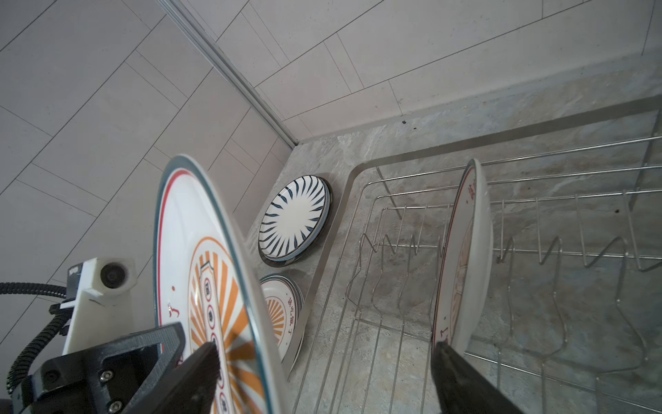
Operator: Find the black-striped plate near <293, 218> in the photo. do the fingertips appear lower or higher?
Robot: The fingertips are lower in the photo.
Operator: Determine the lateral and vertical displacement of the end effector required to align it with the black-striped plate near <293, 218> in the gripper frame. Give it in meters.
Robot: Shift 0.067 m left and 0.149 m down.
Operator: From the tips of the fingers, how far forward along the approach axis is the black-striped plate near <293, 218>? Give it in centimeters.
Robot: 41.5 cm from the fingertips.
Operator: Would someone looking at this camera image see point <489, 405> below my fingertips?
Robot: Yes.
